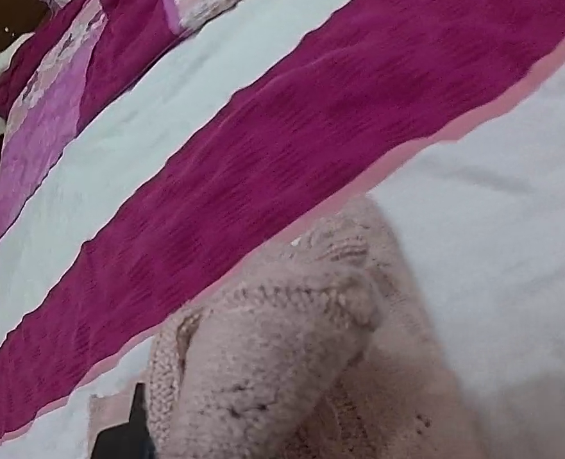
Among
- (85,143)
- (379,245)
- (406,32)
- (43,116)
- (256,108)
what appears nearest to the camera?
(379,245)

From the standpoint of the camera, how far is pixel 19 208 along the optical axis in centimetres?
69.4

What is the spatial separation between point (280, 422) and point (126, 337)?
0.305 meters

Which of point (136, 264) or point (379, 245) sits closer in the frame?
point (379, 245)

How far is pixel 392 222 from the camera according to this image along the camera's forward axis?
0.235 metres

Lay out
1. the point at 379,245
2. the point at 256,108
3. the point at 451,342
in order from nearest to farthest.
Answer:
the point at 451,342 → the point at 379,245 → the point at 256,108

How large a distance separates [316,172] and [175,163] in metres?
0.175

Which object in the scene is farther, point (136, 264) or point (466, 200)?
point (136, 264)

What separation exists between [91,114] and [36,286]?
0.295 meters

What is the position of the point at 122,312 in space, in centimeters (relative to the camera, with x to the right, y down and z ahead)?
(-15.5, 8.0, 35.3)

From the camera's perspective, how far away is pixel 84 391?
1.130 feet

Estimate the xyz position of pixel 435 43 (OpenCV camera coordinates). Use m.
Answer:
(0.122, -0.138, 0.254)

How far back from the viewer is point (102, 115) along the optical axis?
1.782 ft

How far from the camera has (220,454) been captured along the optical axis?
6.8 centimetres

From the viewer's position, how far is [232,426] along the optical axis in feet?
0.234

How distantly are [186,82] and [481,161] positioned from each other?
1.124ft

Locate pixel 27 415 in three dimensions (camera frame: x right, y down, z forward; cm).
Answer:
(-33.6, 24.8, 40.2)

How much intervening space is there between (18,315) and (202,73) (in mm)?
479

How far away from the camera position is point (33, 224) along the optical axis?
24.15 inches

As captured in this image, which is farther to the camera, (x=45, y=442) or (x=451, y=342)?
(x=45, y=442)

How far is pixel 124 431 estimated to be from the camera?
8.4cm

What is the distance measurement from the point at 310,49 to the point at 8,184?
85.0 cm

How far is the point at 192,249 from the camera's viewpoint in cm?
32.7
